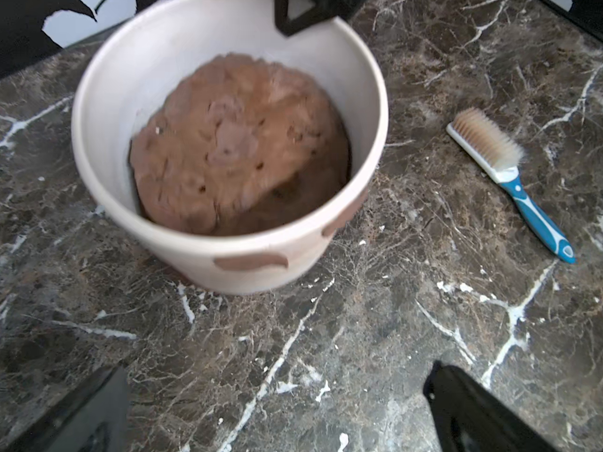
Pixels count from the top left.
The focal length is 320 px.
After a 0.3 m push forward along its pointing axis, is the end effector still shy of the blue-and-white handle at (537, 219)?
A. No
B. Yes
A
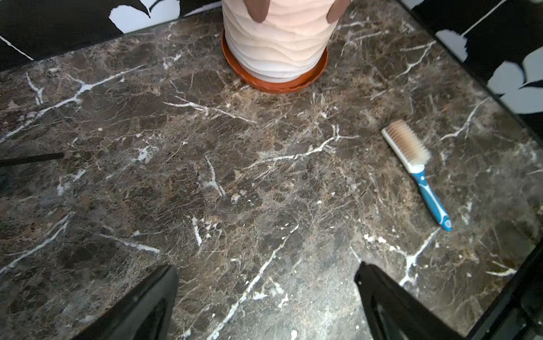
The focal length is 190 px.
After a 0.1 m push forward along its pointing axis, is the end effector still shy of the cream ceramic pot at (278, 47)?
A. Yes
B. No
A
